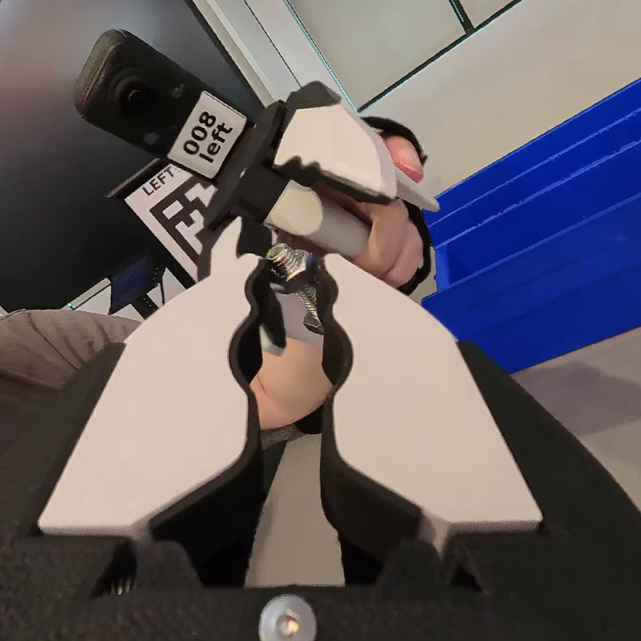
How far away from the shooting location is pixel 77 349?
1.466 ft

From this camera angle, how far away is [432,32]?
2.542 meters

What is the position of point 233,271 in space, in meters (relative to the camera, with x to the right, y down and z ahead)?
(-0.021, -0.012, 0.117)

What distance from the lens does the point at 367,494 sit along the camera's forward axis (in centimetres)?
7.1

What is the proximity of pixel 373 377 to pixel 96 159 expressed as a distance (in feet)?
6.064

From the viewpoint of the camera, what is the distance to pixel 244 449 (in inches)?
2.95

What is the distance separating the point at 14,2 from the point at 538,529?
1937mm

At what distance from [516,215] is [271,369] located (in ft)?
1.006

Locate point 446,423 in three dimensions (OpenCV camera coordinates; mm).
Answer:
(20, 16, 81)

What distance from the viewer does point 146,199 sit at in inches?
37.22

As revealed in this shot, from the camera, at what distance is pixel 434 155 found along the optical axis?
2796 millimetres

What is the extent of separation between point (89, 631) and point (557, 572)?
0.174 feet

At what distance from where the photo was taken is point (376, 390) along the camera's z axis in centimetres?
8.6

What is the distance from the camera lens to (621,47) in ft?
7.736

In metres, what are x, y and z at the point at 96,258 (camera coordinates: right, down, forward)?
(-0.904, -0.253, 1.907)

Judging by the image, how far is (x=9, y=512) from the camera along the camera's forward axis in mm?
65
